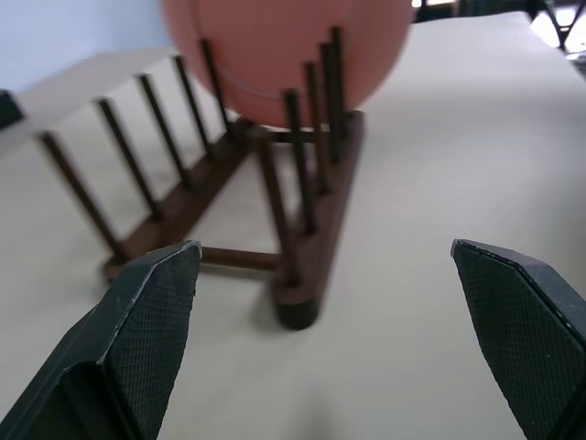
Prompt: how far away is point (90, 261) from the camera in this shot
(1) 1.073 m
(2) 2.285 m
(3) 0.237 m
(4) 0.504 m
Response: (3)

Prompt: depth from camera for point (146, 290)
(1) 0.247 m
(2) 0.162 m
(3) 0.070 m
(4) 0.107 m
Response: (3)

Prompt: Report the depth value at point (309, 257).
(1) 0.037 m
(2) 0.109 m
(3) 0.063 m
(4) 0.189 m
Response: (4)

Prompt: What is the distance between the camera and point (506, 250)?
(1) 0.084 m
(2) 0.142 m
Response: (1)

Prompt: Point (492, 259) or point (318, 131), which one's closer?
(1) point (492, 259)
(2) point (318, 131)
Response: (1)

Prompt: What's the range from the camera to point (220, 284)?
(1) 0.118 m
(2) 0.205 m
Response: (2)

